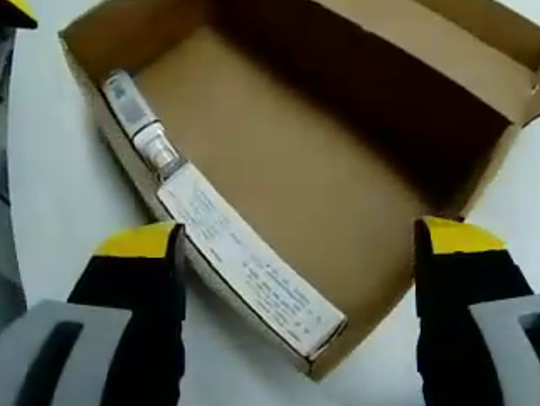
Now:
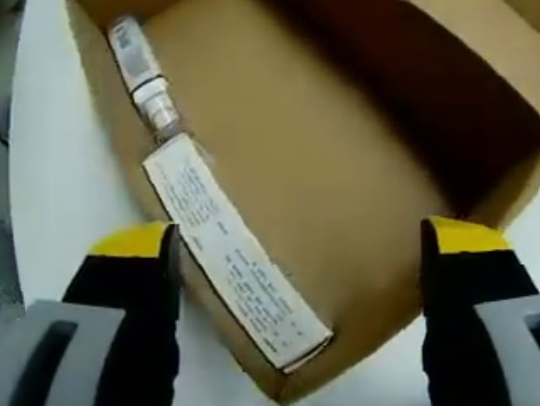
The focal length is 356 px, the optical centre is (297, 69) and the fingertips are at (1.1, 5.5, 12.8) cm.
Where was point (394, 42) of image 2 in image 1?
[363, 70]
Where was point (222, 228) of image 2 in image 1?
[235, 238]
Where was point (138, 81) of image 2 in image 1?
[136, 127]
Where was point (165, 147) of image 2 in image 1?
[171, 180]
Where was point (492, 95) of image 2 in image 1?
[451, 100]
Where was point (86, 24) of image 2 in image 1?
[83, 78]
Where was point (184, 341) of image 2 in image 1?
[194, 338]
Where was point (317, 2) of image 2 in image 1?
[292, 44]
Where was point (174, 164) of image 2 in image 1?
[184, 190]
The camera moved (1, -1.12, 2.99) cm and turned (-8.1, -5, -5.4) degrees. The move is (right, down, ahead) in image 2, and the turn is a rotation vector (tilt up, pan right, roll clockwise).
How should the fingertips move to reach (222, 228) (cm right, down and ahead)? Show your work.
In image 1: (235, 238)
Lens distortion: large, but it has little effect on this depth
With the camera's turn undone = (235, 238) rotated by (8.1, 5, 5.4) degrees = (257, 174)
Parallax in y = 174 - 228 = -54 px
Pixels from centre = 174 - 69 = 105 px
Depth = (focal length × move down - pixels from centre × move ahead) / parallax = (356 × (-1.12) - 105 × 2.99) / (-54) = (-398.72 - 313.95) / (-54) = -712.67 / (-54) = 13.2 cm
Right of the camera ≈ -3.0 cm
Down from the camera ≈ 6.5 cm
From the fingertips = (right, down, depth) - fingertips = (-3.0, 6.5, 13.2) - (1.1, 5.5, 12.8) = (-4.1, 1.0, 0.4) cm
Would closing now pinch that exact spot? maybe
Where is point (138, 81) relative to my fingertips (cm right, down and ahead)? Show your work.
In image 1: (136, 127)
Lens distortion: large, but it has little effect on this depth
With the camera's turn undone = (136, 127) rotated by (8.1, 5, 5.4) degrees = (171, 62)
Parallax in x = 171 - 138 = 33 px
Pixels from centre = 171 - 297 = -126 px
Depth = (focal length × move right - pixels from centre × move ahead) / parallax = (356 × 1 - (-126) × 2.99) / 33 = (356 - (-376.74)) / 33 = 732.74 / 33 = 22.2 cm
Right of the camera ≈ -10.7 cm
Down from the camera ≈ 0.8 cm
From the fingertips = (right, down, depth) - fingertips = (-10.7, 0.8, 22.2) - (1.1, 5.5, 12.8) = (-11.8, -4.7, 9.4) cm
Would closing now pinch that exact spot? no
